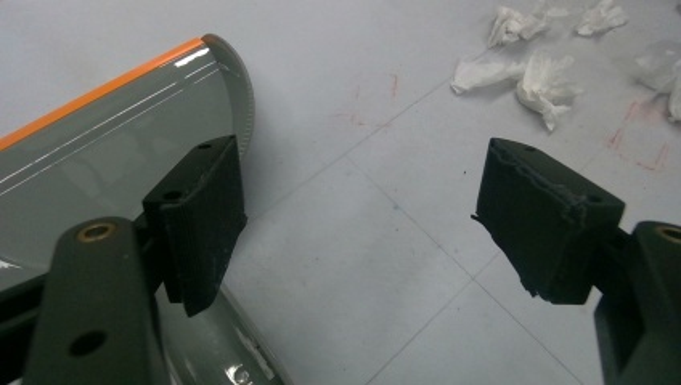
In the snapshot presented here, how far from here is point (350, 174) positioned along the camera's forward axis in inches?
7.52

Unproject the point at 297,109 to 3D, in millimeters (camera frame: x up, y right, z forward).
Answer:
(51, -26, 214)

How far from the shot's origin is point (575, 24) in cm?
23.5

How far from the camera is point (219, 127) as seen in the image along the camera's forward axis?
208 mm

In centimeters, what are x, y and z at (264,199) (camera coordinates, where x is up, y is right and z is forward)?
(-0.4, -4.1, 18.6)

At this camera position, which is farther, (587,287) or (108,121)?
(108,121)

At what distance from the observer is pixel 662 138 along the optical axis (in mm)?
192

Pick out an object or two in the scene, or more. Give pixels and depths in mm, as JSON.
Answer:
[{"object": "dustpan", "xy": [105, 151], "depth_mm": 203}]

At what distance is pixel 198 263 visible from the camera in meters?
0.079

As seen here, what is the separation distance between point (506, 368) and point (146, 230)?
0.477 feet

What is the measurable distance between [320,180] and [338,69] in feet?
0.275

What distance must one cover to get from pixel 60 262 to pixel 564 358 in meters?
0.175

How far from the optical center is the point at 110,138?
0.679 ft

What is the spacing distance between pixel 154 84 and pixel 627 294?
0.821 feet

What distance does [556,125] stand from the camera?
0.200 metres

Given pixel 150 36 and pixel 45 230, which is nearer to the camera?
pixel 45 230

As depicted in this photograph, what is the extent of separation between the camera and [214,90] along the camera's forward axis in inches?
8.70

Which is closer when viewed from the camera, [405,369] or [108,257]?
[108,257]
